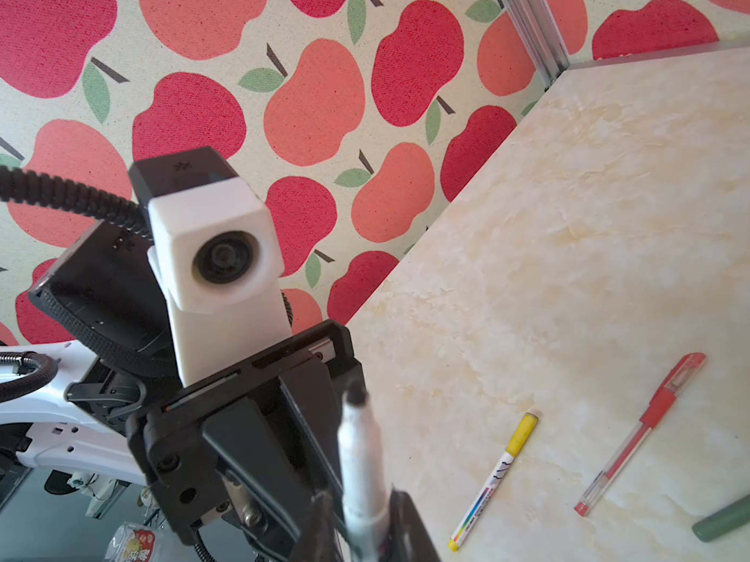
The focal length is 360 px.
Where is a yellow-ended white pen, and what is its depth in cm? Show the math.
Pixel: (528, 423)
Opposite edges: (450, 549), (534, 414)
Apparent span = sqrt((534 - 450)**2 + (549 - 414)**2) = 159 px
Physical span ~ 14.3 cm
Depth = focal length * physical span / apparent span = 360 * 14.3 / 159 = 32.4 cm
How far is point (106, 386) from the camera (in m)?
0.217
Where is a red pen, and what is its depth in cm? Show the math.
Pixel: (693, 360)
Opposite edges: (577, 512), (698, 352)
Apparent span = sqrt((698 - 577)**2 + (512 - 352)**2) = 201 px
Physical span ~ 15.2 cm
Depth = focal length * physical span / apparent span = 360 * 15.2 / 201 = 27.2 cm
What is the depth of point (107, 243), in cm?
14.7
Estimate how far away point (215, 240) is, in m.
0.089
